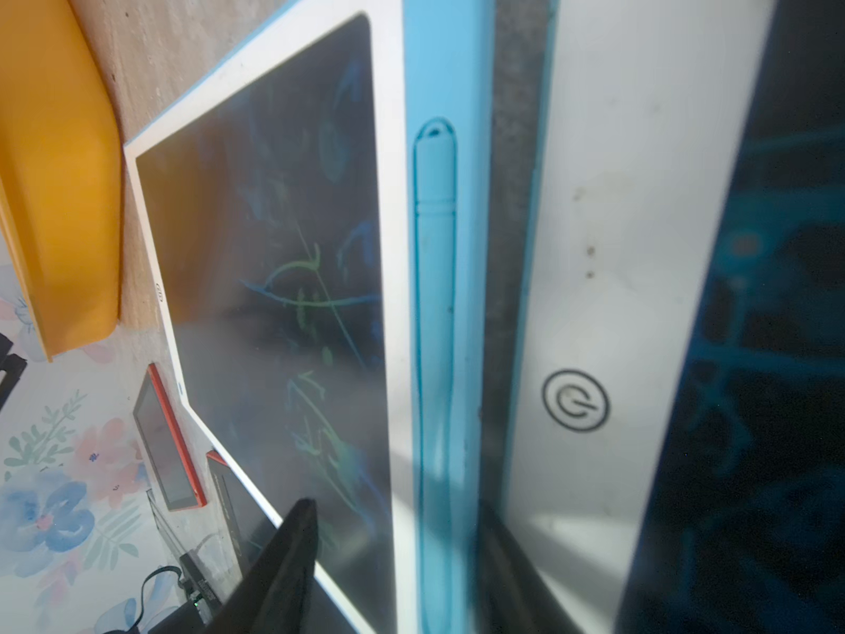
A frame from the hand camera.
Input: Should the arm shift up or down, in the image from its camera, to be aimed at the tablet at (275, 166)? Answer in a sentence.
Output: In the wrist camera frame, the gripper points at the tablet at (275, 166) by going up.
Input: You're trying to reach the tablet at (275, 166). Move left or right? Answer in a sentence.
Output: With respect to the fingers, the tablet at (275, 166) is located on the left.
Input: What's the approach-axis offset to the tablet at (275, 166) from the fingertips in metres? Round it. Answer in a sentence.
Output: Along where the gripper points, the separation between its tips and the tablet at (275, 166) is 0.05 m.
